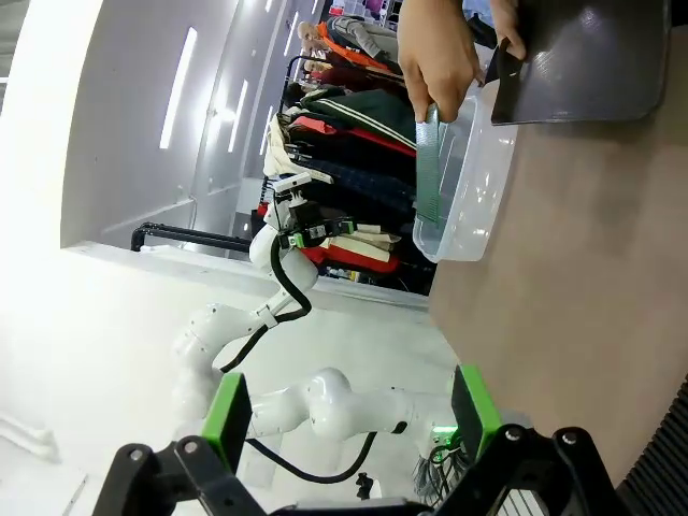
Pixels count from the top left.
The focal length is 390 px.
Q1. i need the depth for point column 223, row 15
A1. 10.7 ft.

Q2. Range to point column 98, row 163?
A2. 6.6 ft.

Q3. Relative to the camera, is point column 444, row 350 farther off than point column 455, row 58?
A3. Yep.

